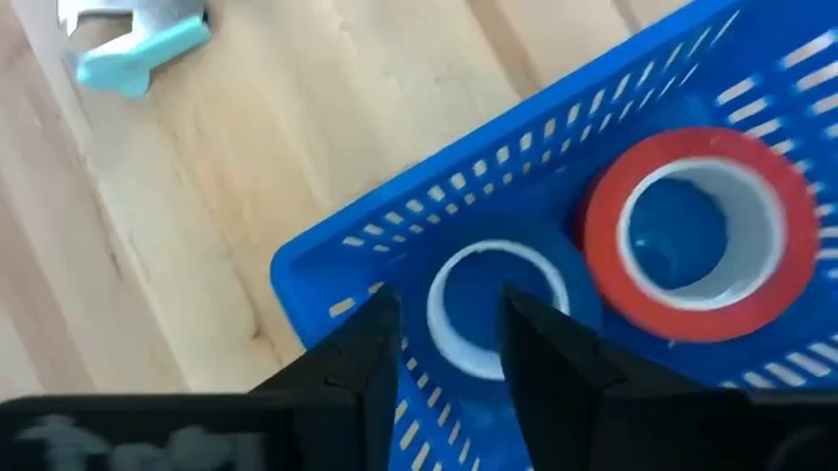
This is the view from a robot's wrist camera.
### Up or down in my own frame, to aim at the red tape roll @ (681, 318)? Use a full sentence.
The gripper, to aim squarely at the red tape roll @ (681, 318), must move in the image down.

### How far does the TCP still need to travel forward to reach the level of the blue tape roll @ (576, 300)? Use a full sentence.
For the fingertips to be even with the blue tape roll @ (576, 300), the arm must advance 2.5 cm.

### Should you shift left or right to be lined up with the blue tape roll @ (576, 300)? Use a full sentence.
To grasp the blue tape roll @ (576, 300), the jaws have to slide right.

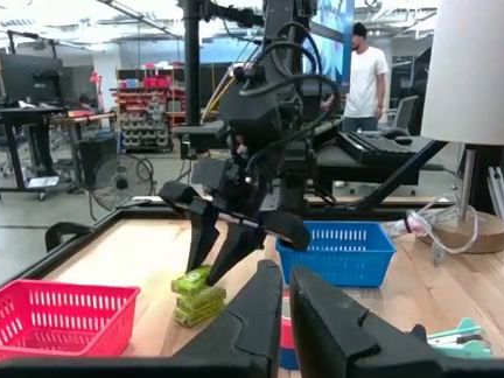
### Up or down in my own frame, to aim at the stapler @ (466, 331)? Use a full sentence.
The gripper, to aim squarely at the stapler @ (466, 331), must move in the image down.

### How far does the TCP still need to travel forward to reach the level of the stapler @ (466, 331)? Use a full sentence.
For the fingertips to be even with the stapler @ (466, 331), the arm must advance 22.2 cm.

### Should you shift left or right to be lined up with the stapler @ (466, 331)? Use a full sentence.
To grasp the stapler @ (466, 331), the jaws have to slide right.

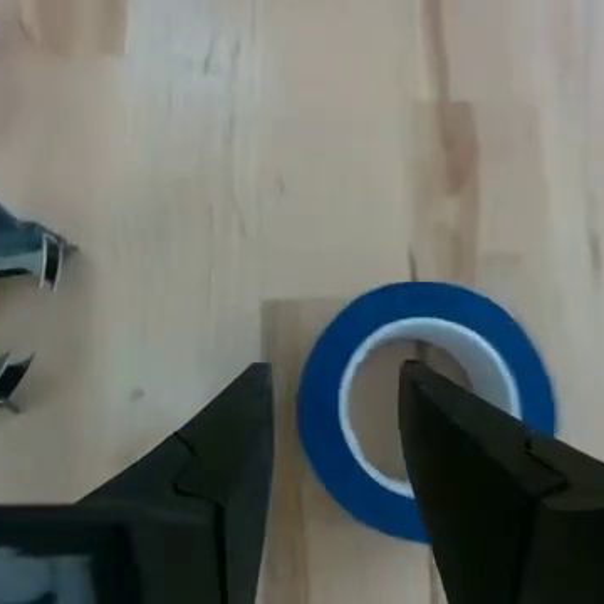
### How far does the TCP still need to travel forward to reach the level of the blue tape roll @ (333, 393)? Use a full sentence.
For the fingertips to be even with the blue tape roll @ (333, 393), the arm must advance 2.2 cm.

